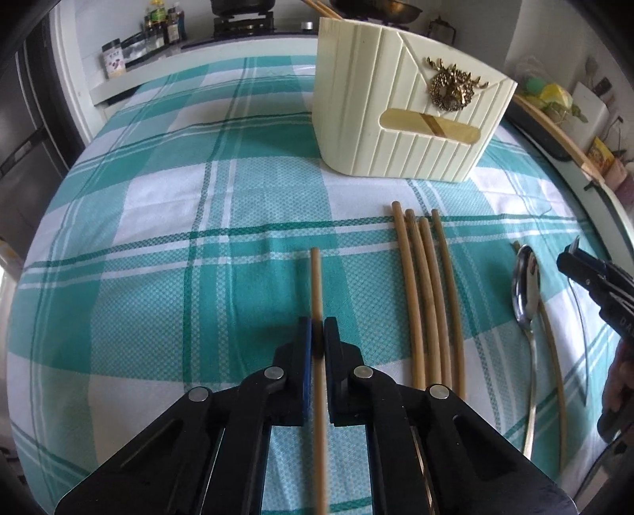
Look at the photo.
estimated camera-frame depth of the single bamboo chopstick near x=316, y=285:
14cm
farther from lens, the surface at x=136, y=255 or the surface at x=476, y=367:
The surface at x=136, y=255
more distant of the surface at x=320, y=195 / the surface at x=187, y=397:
The surface at x=320, y=195
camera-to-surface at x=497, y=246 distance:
17cm
